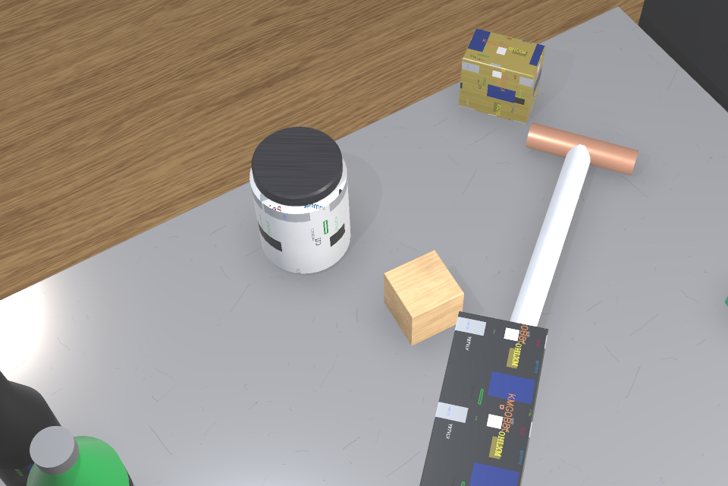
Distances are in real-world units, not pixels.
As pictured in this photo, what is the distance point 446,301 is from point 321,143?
18.1cm

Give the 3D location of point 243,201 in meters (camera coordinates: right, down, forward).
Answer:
(-0.122, -0.042, 1.093)

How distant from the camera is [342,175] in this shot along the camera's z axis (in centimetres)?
97.2

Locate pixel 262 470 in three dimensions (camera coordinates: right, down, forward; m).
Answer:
(-0.088, 0.196, 0.934)

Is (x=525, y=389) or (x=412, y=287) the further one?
(x=412, y=287)

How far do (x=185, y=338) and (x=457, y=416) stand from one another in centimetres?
44.7

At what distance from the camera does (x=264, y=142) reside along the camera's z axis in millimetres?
974

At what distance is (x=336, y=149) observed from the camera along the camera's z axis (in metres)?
0.967

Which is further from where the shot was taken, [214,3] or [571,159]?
[214,3]

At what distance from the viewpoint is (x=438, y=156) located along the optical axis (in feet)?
3.673

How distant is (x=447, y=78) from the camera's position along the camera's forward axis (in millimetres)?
2142

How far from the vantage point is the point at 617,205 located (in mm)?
1080

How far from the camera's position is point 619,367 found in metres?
0.981

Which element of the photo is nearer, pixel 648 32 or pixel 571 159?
pixel 571 159

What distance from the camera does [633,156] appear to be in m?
1.080

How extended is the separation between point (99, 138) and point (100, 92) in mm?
119

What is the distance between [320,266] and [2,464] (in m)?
0.350
